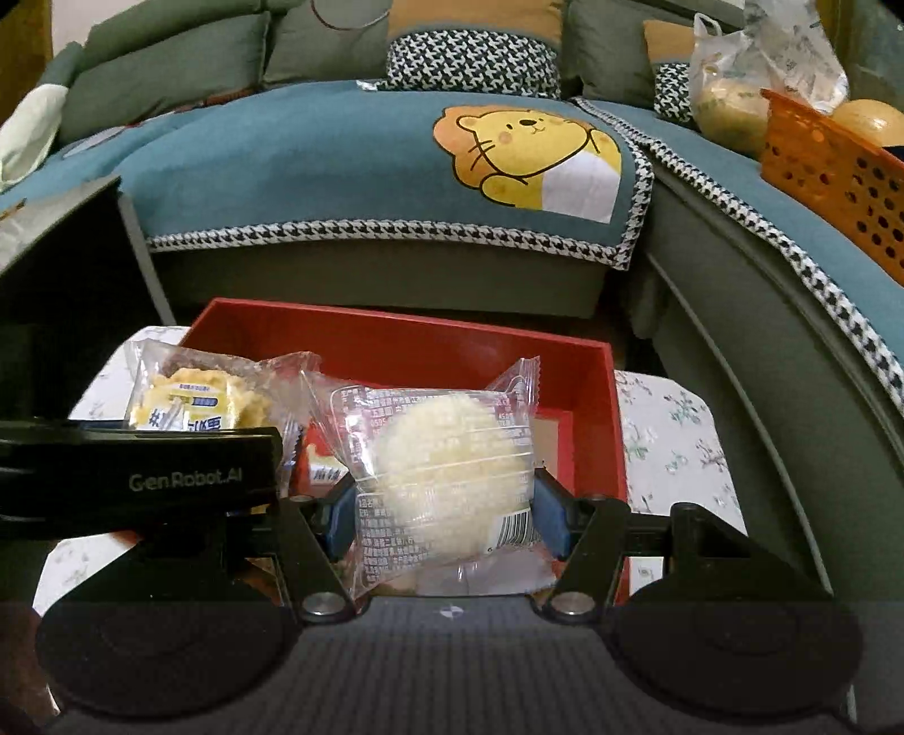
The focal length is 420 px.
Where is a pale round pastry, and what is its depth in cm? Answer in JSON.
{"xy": [453, 470], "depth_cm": 13.0}
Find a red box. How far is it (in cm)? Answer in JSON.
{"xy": [374, 348], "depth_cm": 28.5}
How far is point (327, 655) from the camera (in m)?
0.044
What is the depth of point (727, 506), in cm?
24.8
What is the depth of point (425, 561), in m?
0.122
